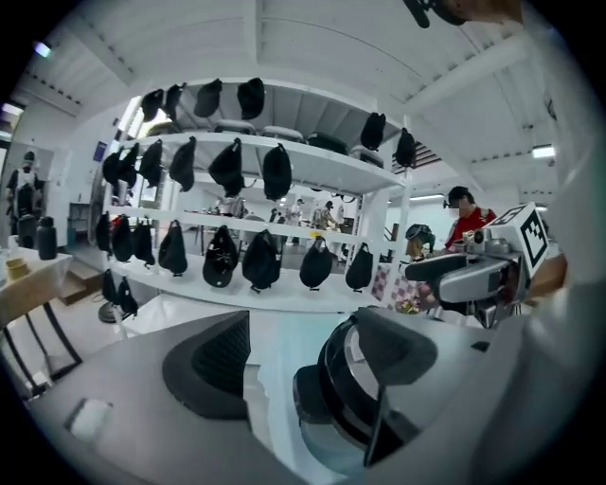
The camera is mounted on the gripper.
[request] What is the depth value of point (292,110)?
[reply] approximately 80.7 cm
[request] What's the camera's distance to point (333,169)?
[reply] approximately 80.6 cm
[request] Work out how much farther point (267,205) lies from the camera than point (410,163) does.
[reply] approximately 433.9 cm
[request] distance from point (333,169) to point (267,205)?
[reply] approximately 463.2 cm
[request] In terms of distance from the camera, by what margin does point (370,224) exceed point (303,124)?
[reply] approximately 30.8 cm
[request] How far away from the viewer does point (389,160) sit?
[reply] approximately 118.8 cm
